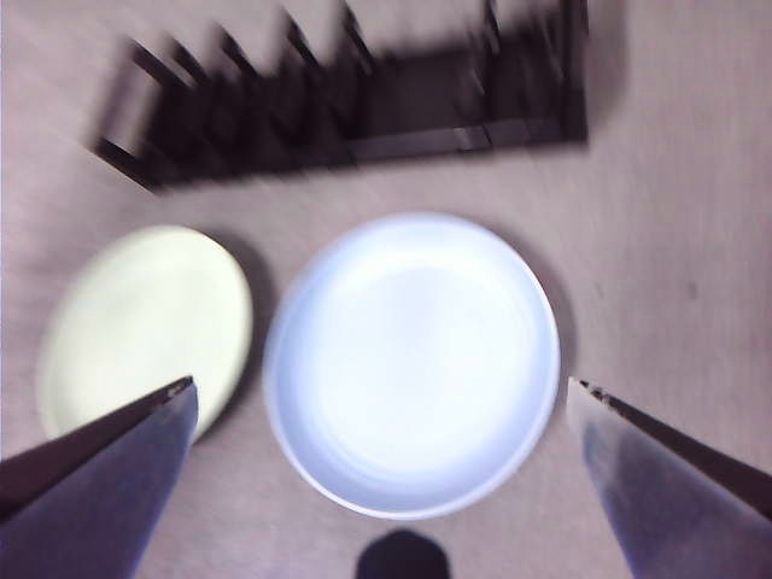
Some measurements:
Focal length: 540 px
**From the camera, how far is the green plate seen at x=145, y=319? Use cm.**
Its depth is about 47.6 cm.

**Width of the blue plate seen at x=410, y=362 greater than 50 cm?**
No

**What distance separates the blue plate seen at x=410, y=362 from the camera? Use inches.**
Roughly 14.9 in.

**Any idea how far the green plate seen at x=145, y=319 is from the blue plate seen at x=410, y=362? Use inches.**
approx 9.8 in

